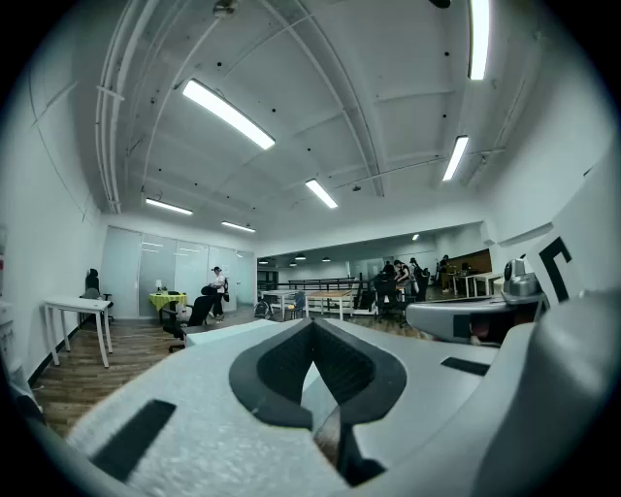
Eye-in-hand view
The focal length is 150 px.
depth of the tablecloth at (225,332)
101.6 centimetres.

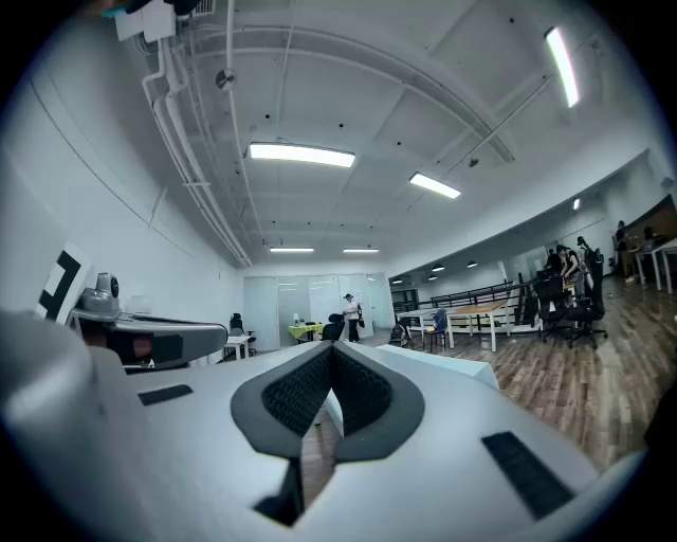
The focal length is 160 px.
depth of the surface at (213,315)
306.1 centimetres.

